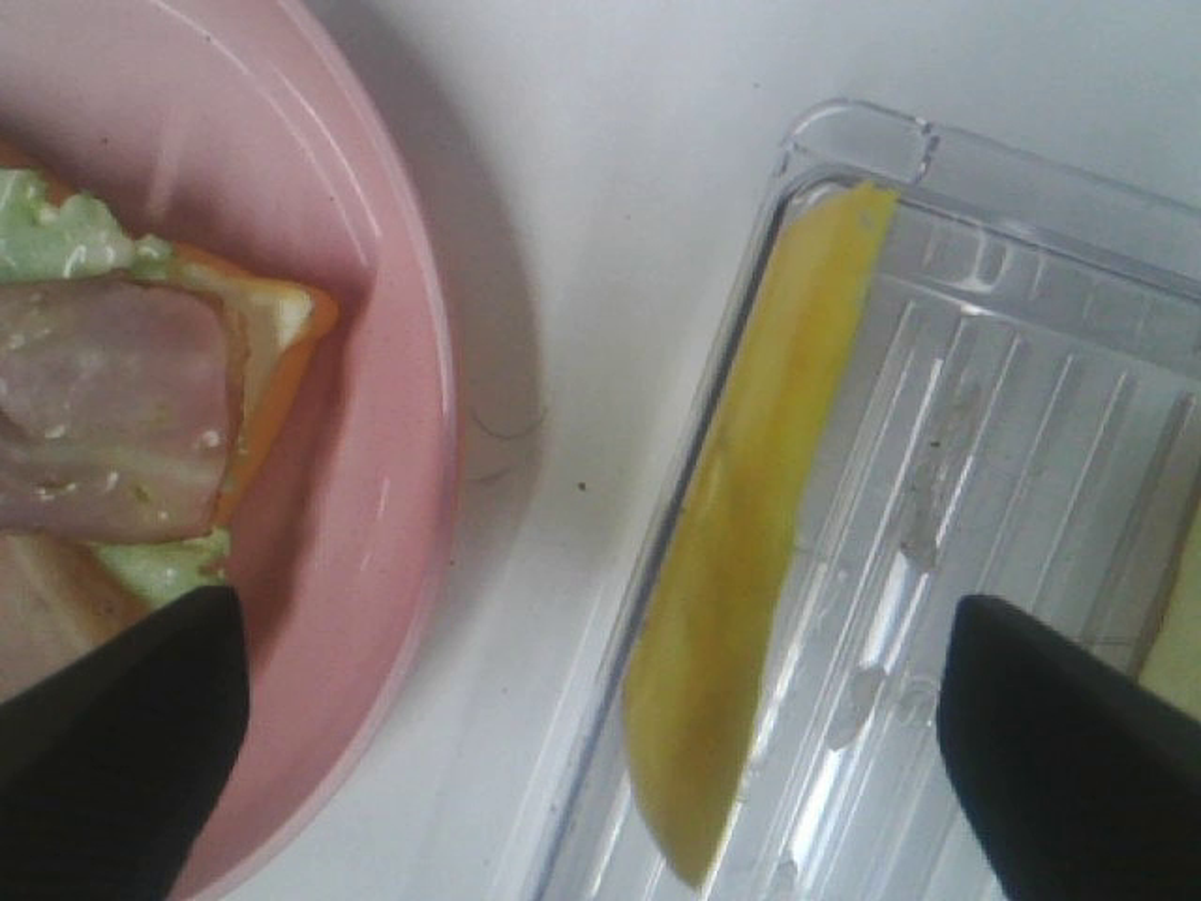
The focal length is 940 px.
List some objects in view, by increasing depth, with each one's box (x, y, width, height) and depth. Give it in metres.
ham slice: [0, 278, 242, 264], 0.157 m
bread slice: [0, 141, 338, 559], 0.161 m
pink plate: [0, 0, 456, 897], 0.177 m
clear plastic container: [529, 101, 672, 800], 0.182 m

